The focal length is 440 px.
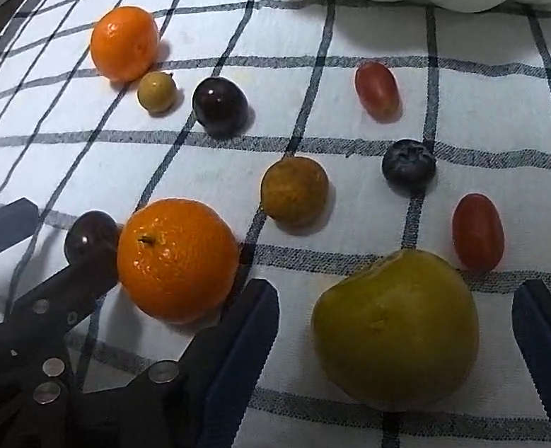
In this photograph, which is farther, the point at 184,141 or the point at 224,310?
the point at 184,141

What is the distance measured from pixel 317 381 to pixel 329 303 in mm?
42

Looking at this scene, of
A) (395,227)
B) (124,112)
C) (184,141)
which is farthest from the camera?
(124,112)

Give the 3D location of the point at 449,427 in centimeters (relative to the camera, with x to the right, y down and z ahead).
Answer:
(5.2, 6.9, 12.4)

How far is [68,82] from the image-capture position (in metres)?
0.273

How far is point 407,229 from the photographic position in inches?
6.31

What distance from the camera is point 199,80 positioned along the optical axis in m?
0.235

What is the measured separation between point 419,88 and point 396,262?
0.111 meters

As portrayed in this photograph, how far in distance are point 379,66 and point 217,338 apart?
5.73 inches

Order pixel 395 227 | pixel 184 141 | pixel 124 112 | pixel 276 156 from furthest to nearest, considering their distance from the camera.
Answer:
1. pixel 124 112
2. pixel 184 141
3. pixel 276 156
4. pixel 395 227

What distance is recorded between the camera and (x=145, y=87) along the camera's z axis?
0.218 meters

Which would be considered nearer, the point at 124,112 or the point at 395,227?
the point at 395,227

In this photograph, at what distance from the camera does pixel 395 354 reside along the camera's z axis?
102 millimetres

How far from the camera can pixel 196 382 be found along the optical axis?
0.082 m

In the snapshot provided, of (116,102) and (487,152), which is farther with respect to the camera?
(116,102)

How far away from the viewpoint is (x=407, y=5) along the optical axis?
22.2 cm

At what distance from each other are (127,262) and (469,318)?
0.375 feet

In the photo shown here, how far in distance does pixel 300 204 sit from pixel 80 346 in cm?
11.9

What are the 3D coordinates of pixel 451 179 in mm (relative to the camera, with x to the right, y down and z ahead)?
(70, -17, 164)

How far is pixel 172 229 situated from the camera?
0.150m

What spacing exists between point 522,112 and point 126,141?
0.201 meters

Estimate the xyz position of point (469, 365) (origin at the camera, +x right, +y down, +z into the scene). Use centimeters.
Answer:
(5.0, 4.0, 10.6)

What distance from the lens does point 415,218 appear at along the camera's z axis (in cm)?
16.2
